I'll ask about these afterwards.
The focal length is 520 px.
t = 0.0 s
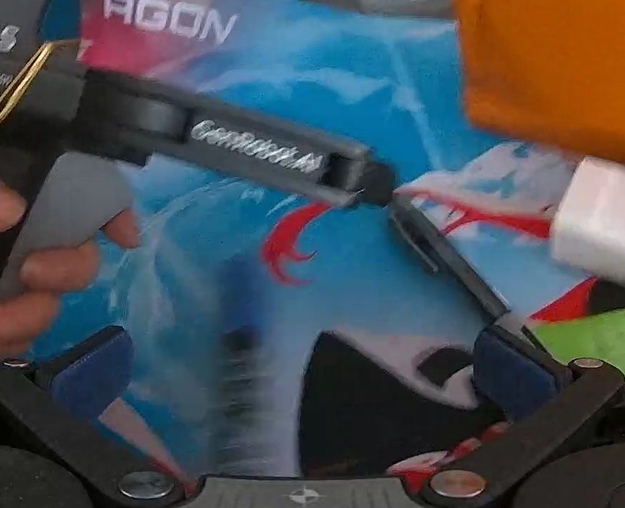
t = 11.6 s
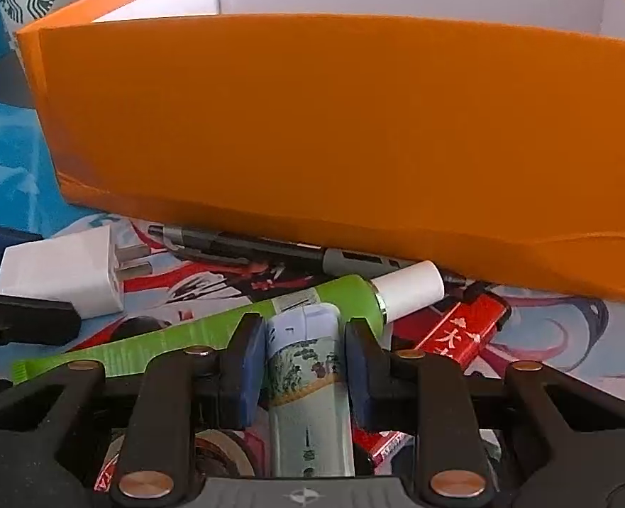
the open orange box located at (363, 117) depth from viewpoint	0.172 m
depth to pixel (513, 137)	0.158 m
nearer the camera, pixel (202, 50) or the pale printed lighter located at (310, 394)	the pale printed lighter located at (310, 394)
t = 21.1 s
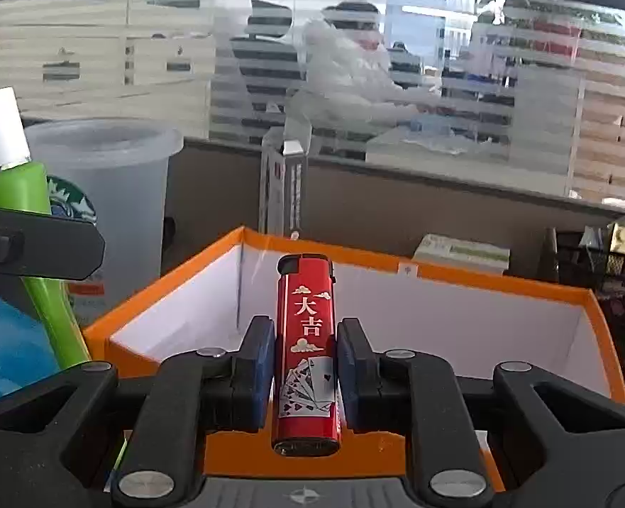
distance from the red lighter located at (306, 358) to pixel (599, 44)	0.473 m
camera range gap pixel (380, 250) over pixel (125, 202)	0.171 m
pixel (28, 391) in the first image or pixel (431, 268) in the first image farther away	pixel (431, 268) in the first image
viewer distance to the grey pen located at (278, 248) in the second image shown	0.219 m
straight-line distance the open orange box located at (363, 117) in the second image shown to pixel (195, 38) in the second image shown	0.067 m
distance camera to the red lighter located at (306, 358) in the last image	0.124 m
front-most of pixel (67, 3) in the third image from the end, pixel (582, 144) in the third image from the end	pixel (582, 144) in the third image from the end
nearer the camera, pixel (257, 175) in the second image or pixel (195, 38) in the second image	pixel (195, 38) in the second image
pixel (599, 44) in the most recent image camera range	0.431 m
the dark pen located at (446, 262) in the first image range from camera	0.192 m
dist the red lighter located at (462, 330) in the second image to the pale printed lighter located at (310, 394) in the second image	0.077 m
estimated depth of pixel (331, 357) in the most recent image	0.125 m
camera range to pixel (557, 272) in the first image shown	0.176 m
